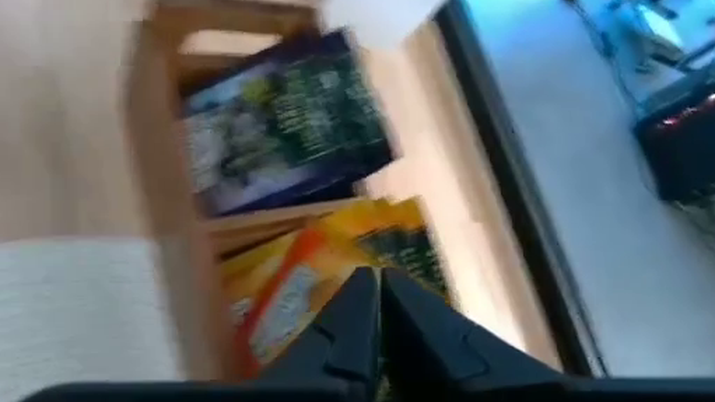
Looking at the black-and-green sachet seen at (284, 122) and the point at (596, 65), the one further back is the point at (596, 65).
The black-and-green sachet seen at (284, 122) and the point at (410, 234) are 0.07 metres apart.
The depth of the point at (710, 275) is 2.33 metres.
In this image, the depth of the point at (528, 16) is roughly 2.50 metres.
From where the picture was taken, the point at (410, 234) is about 0.17 metres away.
